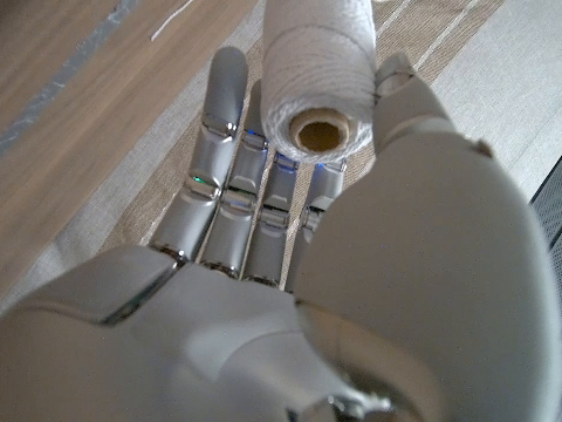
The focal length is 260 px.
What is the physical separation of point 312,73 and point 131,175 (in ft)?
1.424

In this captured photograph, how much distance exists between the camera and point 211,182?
4.18 inches

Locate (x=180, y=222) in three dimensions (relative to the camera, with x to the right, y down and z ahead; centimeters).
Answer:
(-3.7, 0.4, 9.6)

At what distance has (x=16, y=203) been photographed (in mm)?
276

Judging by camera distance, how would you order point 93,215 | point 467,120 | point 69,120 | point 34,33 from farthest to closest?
point 467,120 > point 93,215 > point 69,120 > point 34,33

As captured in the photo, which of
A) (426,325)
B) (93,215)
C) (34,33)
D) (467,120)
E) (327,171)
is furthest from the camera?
(467,120)

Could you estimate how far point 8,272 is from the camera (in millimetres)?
375

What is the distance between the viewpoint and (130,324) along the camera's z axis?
5.5cm

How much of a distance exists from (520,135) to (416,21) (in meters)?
0.383

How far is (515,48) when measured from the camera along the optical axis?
2.072 feet

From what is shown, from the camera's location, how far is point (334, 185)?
0.126 metres

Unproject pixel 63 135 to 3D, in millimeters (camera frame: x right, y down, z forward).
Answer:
(-218, -70, 260)

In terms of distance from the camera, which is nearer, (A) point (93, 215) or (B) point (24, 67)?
(B) point (24, 67)

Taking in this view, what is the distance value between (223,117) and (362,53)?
5.8 cm

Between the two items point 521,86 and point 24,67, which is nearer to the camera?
point 24,67

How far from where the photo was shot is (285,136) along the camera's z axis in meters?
0.103

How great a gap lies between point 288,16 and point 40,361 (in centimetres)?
11.4

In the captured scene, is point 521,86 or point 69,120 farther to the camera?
point 521,86

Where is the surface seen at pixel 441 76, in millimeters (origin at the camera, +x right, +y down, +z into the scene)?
(364, -280, 597)

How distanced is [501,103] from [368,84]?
76.7cm

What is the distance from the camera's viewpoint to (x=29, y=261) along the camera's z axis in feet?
1.333

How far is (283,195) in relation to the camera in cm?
12.6
